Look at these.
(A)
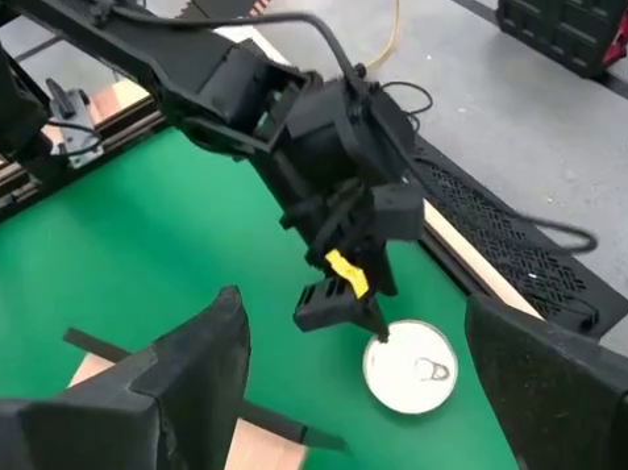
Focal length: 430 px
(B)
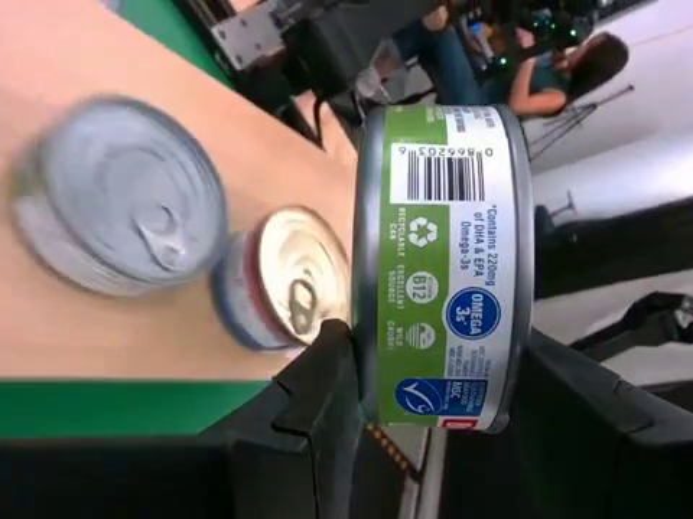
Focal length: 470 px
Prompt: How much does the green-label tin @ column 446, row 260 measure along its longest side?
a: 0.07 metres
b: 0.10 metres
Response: a

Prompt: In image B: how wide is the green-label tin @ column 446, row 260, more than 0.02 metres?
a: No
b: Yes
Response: b

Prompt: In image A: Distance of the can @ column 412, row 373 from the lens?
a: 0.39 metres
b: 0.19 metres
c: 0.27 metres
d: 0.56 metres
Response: a

